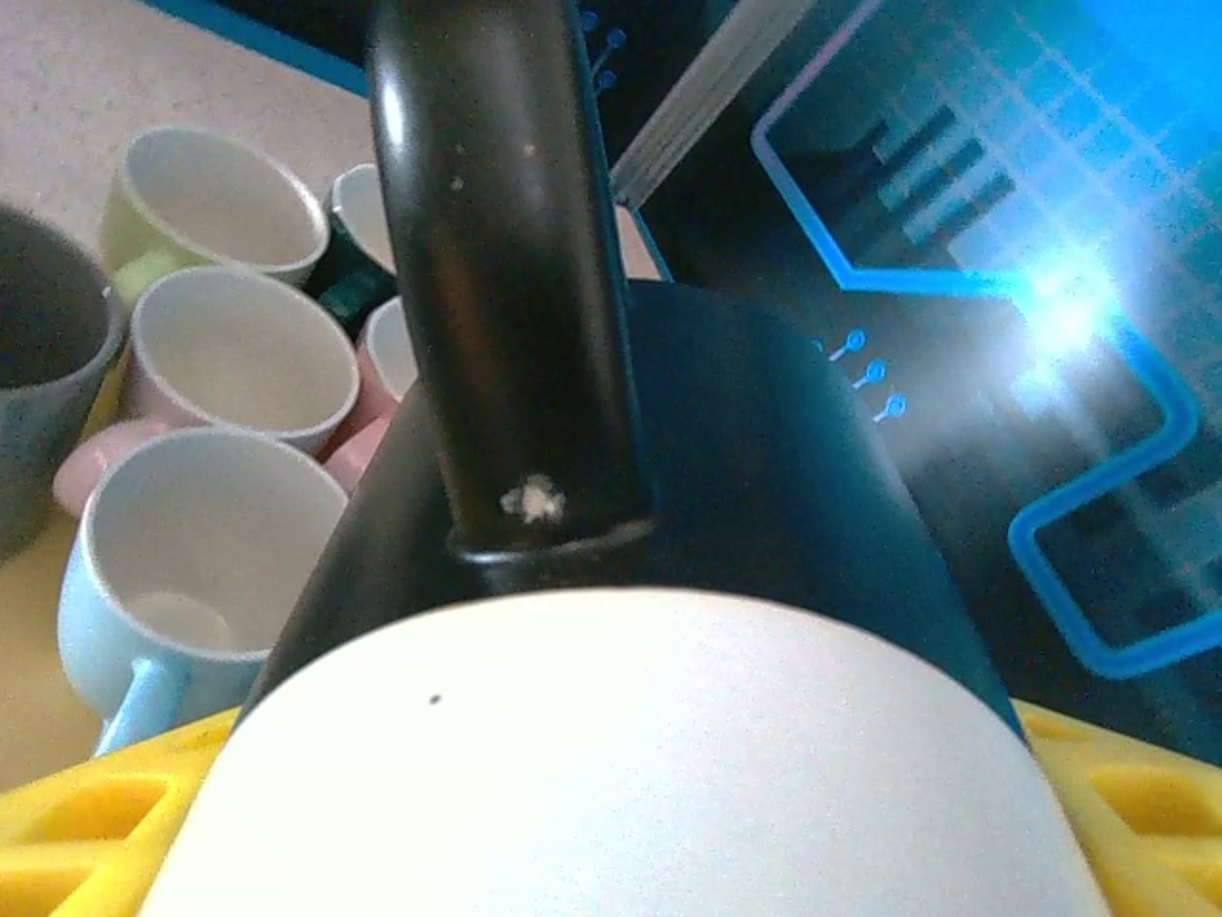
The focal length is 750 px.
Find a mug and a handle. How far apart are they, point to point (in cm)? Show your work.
Mug: at (201, 535), depth ≈ 27.7 cm
Handle: at (485, 123), depth ≈ 4.8 cm
Offset in the image plane ≈ 15.3 cm
Depth offset = 27.7 - 4.8 = 22.9 cm
Total distance = √(offset in the image plane² + depth offset²) = √(15.3² + 22.9²) = 27.5 cm
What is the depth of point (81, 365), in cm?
24.7
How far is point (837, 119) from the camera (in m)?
0.708
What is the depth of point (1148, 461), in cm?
51.0
